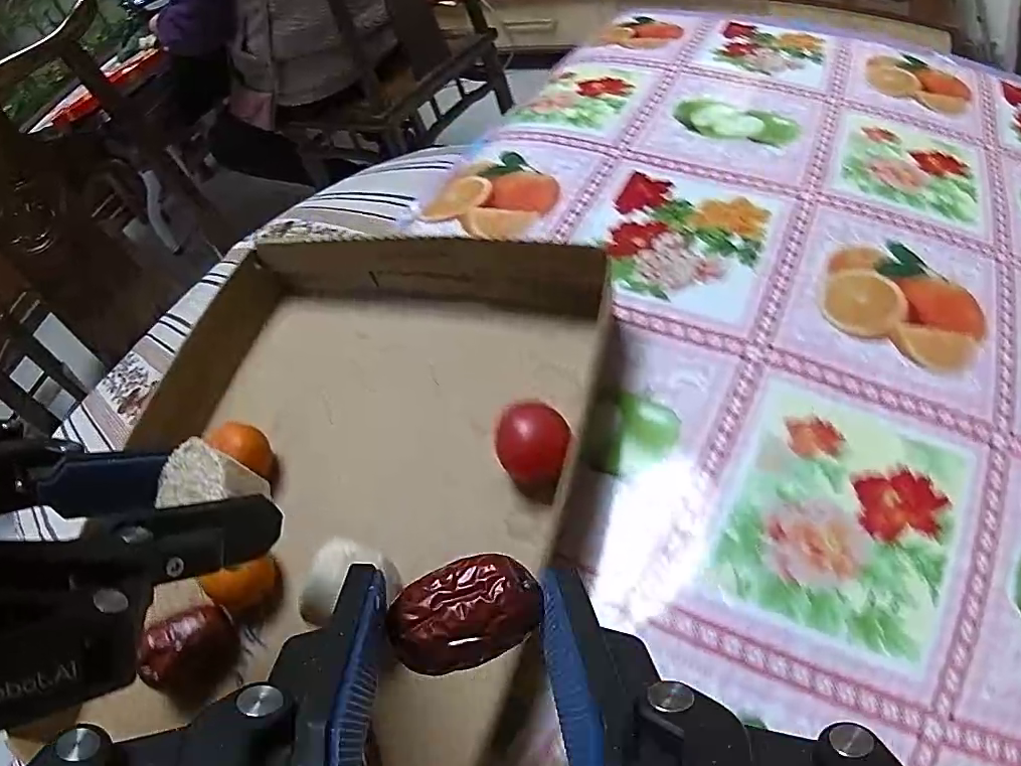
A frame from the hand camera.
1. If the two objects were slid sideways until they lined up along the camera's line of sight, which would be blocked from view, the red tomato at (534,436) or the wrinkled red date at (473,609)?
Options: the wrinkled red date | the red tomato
the red tomato
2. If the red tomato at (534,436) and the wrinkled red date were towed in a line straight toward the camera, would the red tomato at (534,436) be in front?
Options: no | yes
no
